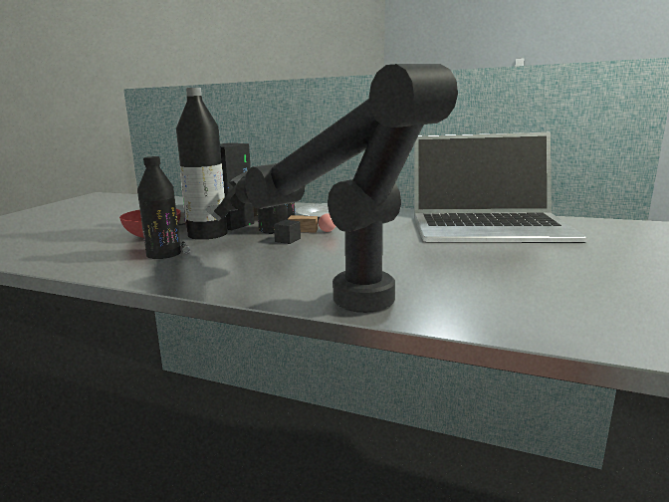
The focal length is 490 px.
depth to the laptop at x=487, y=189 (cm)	115.5
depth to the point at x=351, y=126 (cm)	60.8
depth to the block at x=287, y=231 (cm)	97.9
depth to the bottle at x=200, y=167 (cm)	98.1
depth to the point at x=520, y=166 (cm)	115.3
